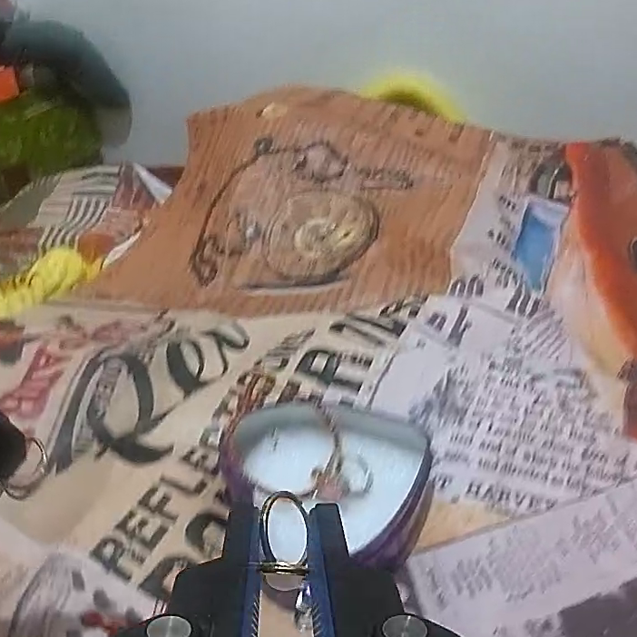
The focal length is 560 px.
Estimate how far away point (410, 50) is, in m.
1.204
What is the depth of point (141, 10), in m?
1.388
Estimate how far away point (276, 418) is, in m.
0.282
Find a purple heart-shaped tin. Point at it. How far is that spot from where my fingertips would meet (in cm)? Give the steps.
Where the fingertips would meet: pixel (277, 538), depth ≈ 12.9 cm
Purple heart-shaped tin: pixel (404, 510), depth ≈ 22.8 cm
Ahead = object depth - fingertip depth = 22.8 - 12.9 = 9.9 cm
Right of the fingertips ≈ 5.4 cm
Down from the fingertips ≈ 1.7 cm
Total distance = sqrt(ahead^2 + right^2 + down^2) = sqrt(9.9^2 + 5.4^2 + 1.7^2) = 11.4 cm
